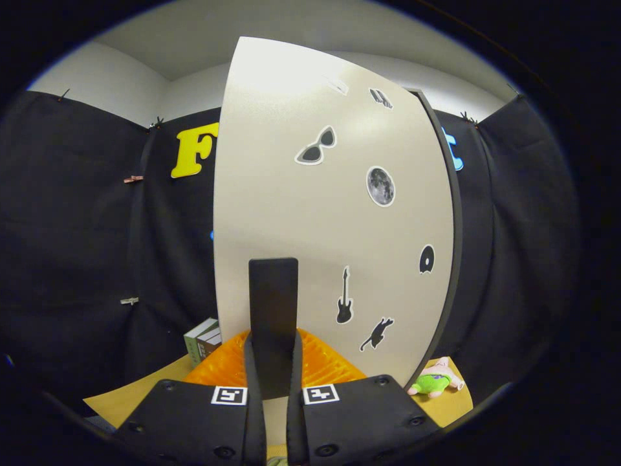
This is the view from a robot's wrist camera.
Between the cabinet door at [308, 213] and the spot at [253, 287], what's the distance? Use millimeters. Leave out the unit.
=> 69
What's the distance from my viewpoint to the cabinet door at [308, 213]? Use millimeters. Leave out the unit.
=> 148
the depth at the spot at [224, 378]? Use millimeters. Leave out the unit.
=> 70
Which of the spot at [329, 134] and the spot at [170, 155] is the camera farther from?
=> spot at [170, 155]
In this image, is the spot at [253, 287] over 81 mm away from the camera? Reply YES or NO.
=> YES
Need the closer of the spot at [358, 265] and the spot at [148, 366] to the camera.
=> spot at [358, 265]
From the camera, how far is the spot at [148, 355]? Use millimeters. Leave out the unit.
=> 678
How far is the spot at [224, 378] to the spot at [329, 134]? Use millimeters. Leave out the unit.
=> 195
